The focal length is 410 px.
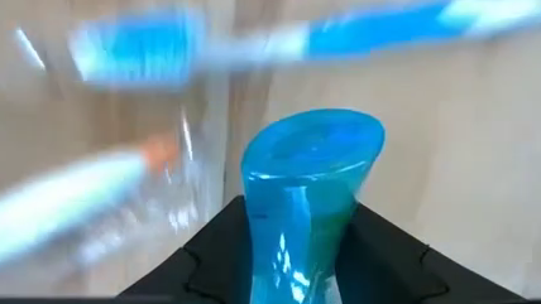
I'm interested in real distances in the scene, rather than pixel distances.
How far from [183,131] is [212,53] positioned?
25 mm

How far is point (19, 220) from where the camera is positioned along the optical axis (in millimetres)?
111

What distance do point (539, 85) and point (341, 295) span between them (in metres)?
0.148

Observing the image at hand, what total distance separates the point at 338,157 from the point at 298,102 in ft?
0.185

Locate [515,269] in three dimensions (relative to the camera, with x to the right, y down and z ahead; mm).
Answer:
(128, 62, 219)

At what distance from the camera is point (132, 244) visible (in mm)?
127

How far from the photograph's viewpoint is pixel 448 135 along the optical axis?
0.168m

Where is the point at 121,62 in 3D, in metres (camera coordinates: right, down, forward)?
(-0.038, -0.023, 0.102)

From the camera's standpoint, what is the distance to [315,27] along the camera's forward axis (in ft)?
0.425

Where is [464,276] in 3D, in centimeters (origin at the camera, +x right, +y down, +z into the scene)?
(3.1, 2.0, 6.7)

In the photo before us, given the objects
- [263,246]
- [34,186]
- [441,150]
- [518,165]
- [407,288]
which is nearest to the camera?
[407,288]

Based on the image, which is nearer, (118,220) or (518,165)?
(118,220)

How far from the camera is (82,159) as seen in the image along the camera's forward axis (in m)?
0.113

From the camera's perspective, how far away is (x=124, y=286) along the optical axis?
131mm

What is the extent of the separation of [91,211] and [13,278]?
0.030m

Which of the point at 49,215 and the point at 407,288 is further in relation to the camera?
the point at 49,215

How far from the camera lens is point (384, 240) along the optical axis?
0.079 m

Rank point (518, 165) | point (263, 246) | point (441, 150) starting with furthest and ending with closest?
point (518, 165), point (441, 150), point (263, 246)

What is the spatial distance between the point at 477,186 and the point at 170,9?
151 mm

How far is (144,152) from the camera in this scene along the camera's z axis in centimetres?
12.0

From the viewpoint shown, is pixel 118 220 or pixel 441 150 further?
pixel 441 150

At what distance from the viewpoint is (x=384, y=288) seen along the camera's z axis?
0.070 meters

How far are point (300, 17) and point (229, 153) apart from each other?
0.048 m
